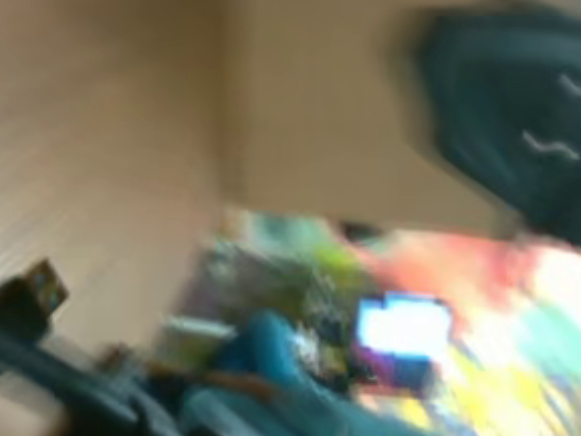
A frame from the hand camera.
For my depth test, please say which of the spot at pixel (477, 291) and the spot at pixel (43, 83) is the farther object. the spot at pixel (477, 291)
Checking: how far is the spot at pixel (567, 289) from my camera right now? 2.41 m
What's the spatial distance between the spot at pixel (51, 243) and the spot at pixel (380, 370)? 2.06 m
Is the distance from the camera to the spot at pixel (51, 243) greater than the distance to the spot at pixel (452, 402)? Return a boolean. false
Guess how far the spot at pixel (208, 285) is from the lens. 2.55 m
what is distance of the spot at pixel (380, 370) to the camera 2.36 m
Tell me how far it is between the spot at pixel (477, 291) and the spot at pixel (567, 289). 0.32 m
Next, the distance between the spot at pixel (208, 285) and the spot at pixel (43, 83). 2.19 m
